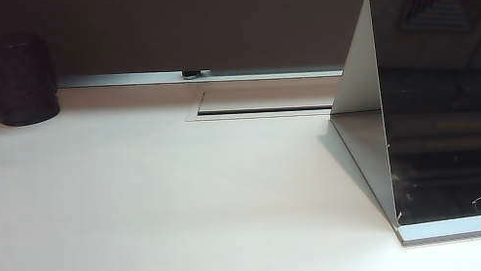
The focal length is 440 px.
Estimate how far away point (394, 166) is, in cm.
35.8
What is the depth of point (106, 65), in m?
0.660
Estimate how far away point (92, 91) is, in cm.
64.6
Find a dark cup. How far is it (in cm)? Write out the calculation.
Position in the image: (22, 80)
Edge pixels: (14, 34), (27, 125)
Size in the image = √((27 − 14)² + (125 − 34)²) = 92 px
True size ≈ 10.8 cm
Distance = focal length × true size ÷ size in the image = 440 × 10.8 ÷ 92 = 51.7 cm
